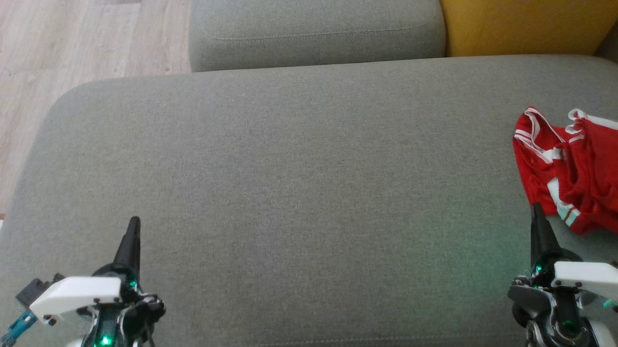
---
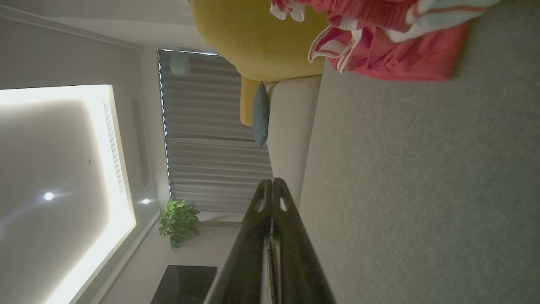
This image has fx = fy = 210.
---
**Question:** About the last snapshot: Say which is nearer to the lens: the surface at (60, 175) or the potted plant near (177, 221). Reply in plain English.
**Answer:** The surface at (60, 175).

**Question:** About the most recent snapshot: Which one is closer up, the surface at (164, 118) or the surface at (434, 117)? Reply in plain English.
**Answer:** Should be the surface at (434, 117).

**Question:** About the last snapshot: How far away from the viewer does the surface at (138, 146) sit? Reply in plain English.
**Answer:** The camera is 11.6ft from the surface at (138, 146).

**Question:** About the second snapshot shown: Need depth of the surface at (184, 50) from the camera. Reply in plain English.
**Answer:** 10.4ft, roughly.

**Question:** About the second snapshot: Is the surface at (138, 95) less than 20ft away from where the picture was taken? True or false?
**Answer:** True

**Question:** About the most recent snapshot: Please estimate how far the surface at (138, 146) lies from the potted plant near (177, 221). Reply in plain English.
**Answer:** It's about 4.8ft.

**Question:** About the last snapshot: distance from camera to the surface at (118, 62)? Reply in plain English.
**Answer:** It's about 9.2ft away.

